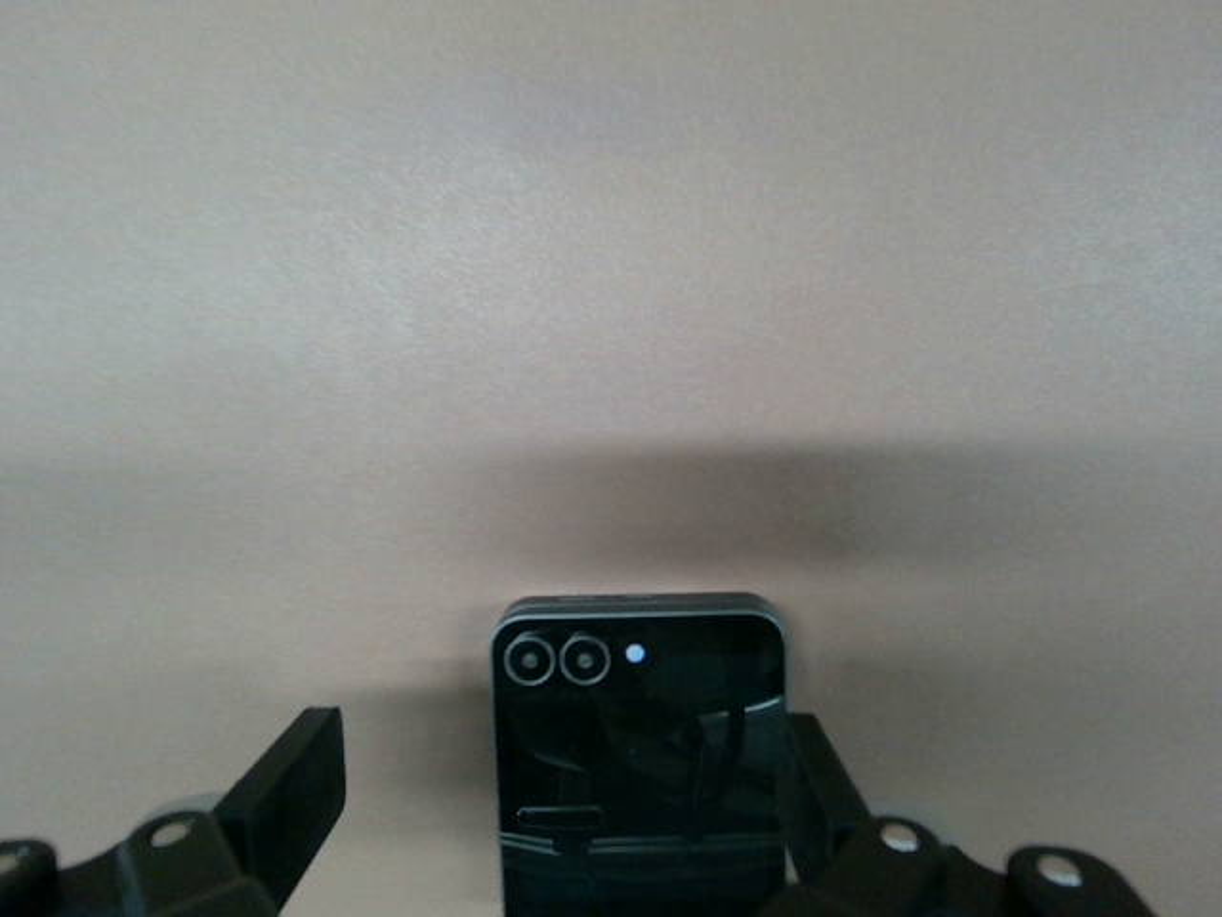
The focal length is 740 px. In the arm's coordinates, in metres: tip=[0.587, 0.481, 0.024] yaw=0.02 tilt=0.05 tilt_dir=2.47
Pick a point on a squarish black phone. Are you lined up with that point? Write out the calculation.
Squarish black phone: at (638, 705)
Spot straight below the gripper: (572, 708)
Gap right in the image ≈ 0.016 m
Gap up in the image ≈ 0.001 m
Image right, in the arm's axes = (cos(yaw), sin(yaw)) = (cos(0.02), sin(0.02)) = (1.000, 0.020)
Image up, in the arm's axes = (-sin(yaw), cos(yaw)) = (-0.020, 1.000)
Move = gap right × image right + gap up × image up = 0.016 × (1.000, 0.020) + 0.001 × (-0.020, 1.000) = (0.016, 0.001) m
New position = tip + move = (0.587, 0.481) + (0.016, 0.001) = (0.603, 0.482) m
Distance to move = √(0.016² + 0.001²) = 0.016 m
Lined up (within 0.02 m)? 0.016 < 0.02, so yes
